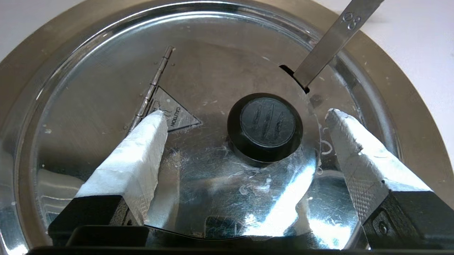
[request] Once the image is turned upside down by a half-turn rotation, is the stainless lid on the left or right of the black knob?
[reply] right
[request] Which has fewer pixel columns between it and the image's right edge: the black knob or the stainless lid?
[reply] the black knob
